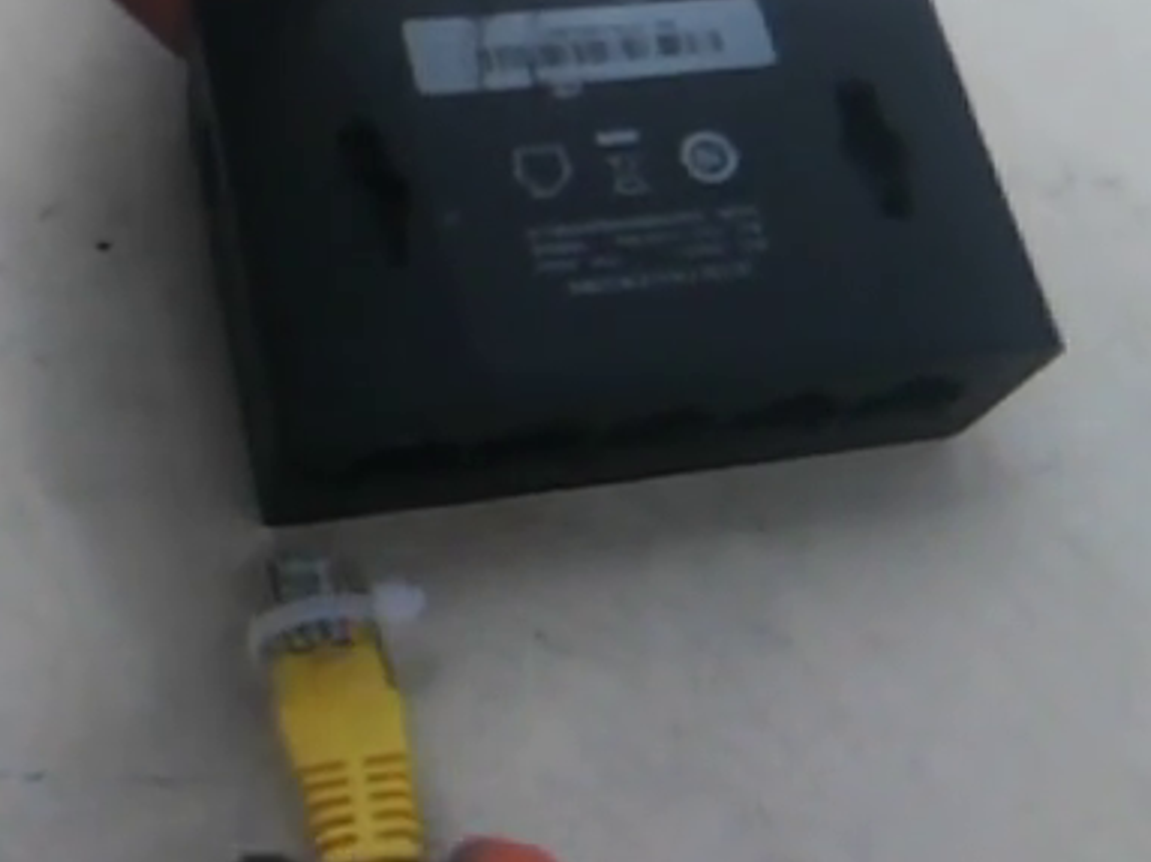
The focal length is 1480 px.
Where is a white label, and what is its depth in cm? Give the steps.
Position in the image: (563, 49)
Edge pixels: (412, 59), (768, 33)
Apparent size = √((768 − 412)² + (59 − 33)²) = 357 px
Physical size ≈ 4.0 cm
Depth = focal length × physical size / apparent size = 1480 × 4.0 / 357 = 16.6 cm
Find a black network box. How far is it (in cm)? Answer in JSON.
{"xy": [635, 220], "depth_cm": 15.0}
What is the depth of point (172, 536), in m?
0.155
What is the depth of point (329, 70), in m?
0.151
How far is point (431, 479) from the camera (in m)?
0.152
